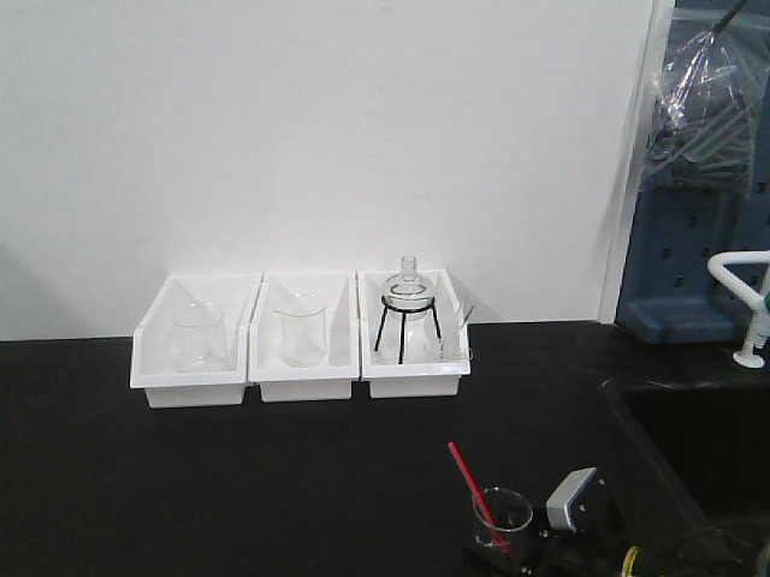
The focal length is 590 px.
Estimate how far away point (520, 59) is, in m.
0.902
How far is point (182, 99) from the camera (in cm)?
89.1
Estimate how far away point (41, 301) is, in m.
0.997
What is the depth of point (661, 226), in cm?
100.4
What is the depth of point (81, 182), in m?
0.925
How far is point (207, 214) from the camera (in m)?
0.959
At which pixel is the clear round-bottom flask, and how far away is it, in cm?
(407, 296), 90.2 cm
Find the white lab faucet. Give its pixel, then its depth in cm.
(748, 357), 94.2 cm
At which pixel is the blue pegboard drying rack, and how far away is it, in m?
(671, 295), 1.057 m
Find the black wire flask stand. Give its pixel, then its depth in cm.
(402, 329), 103.2 cm
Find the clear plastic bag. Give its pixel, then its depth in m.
(704, 126), 0.877 m
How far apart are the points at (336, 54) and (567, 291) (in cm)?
56.4
